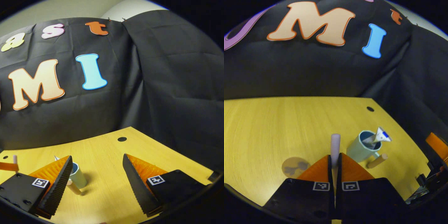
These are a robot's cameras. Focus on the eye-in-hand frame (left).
(1) Say the depth of the spot at pixel 76,177. Report lengths in inches.
Solution: 8.3 inches
(2) Is the cup at 79,176 farther from the camera than the spot at pixel 50,63?
Solution: No
(3) Work out how far the spot at pixel 86,103 is from the camera's viewpoint. Report lengths in inches.
Solution: 24.0 inches
